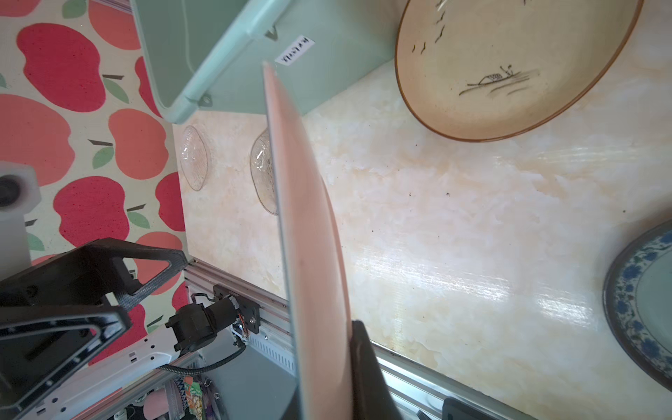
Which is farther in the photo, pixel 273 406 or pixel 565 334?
pixel 273 406

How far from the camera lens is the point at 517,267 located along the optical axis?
246 millimetres

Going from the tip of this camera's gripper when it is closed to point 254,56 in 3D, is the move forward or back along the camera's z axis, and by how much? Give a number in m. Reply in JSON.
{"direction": "forward", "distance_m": 0.108}

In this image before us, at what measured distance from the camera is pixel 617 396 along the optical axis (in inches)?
8.45

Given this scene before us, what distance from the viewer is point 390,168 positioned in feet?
1.029

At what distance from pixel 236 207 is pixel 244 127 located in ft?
0.573

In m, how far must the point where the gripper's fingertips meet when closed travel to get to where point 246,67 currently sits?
0.218

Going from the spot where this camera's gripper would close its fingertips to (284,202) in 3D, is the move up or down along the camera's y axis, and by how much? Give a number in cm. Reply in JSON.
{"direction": "up", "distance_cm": 5.0}

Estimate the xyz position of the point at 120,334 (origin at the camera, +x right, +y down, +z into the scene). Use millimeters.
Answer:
(-135, 77, 144)

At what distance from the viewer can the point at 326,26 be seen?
0.638 ft

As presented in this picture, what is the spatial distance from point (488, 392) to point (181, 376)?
1037 mm

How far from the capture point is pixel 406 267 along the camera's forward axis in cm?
31.9

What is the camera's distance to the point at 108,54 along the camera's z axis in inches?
25.00

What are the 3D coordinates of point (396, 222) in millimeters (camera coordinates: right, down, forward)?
(76, 28, 319)

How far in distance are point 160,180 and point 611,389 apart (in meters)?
0.988

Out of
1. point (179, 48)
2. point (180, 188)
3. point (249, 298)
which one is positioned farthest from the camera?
point (180, 188)

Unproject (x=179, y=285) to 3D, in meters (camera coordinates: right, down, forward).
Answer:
(-0.542, 0.267, 0.793)

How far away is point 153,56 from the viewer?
0.265 m

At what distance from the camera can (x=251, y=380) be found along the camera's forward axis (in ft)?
2.035

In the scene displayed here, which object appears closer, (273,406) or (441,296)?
(441,296)

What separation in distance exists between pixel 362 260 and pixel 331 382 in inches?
11.96

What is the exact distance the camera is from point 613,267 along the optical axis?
0.667 feet

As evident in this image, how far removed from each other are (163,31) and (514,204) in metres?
0.434

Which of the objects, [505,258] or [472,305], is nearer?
[505,258]

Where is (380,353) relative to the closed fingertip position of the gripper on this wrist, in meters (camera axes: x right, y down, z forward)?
(0.065, 0.171, 0.269)

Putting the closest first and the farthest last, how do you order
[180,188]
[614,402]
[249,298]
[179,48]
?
1. [614,402]
2. [179,48]
3. [249,298]
4. [180,188]

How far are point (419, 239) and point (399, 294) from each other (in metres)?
0.084
